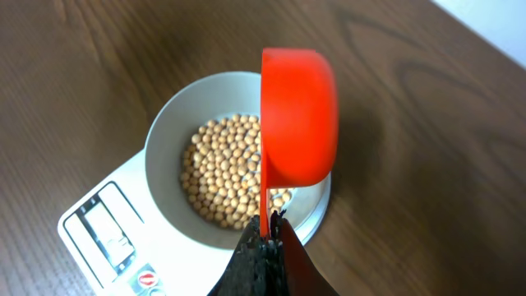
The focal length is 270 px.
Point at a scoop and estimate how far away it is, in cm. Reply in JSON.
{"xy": [298, 87], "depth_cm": 9.6}
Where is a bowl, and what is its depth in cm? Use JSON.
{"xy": [222, 95], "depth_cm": 20.3}
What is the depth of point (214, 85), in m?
0.193
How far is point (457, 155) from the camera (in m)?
0.268
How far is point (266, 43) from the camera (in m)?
0.303
